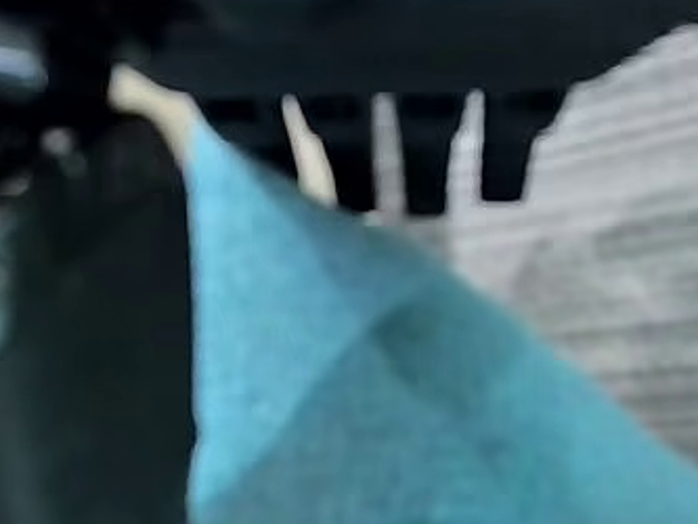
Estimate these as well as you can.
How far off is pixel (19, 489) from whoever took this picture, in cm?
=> 7.8cm
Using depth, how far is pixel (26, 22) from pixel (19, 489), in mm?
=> 51mm
